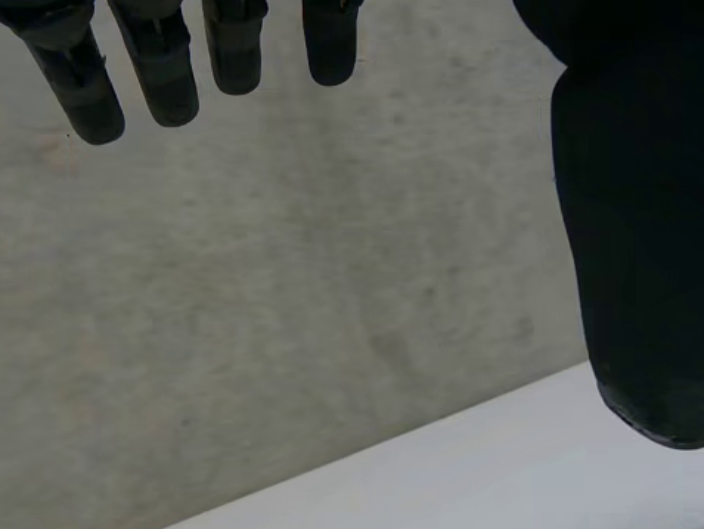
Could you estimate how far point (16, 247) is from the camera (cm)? 55.5 cm.
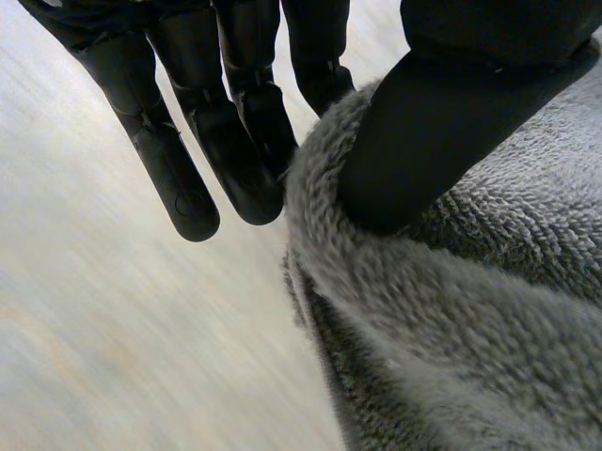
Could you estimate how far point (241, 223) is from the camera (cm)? 55.2 cm.
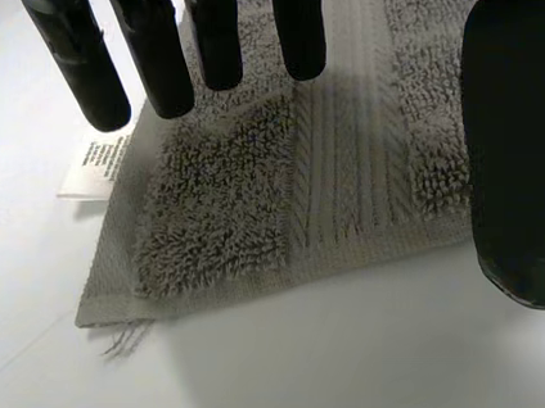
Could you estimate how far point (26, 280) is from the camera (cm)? 19.8 cm.
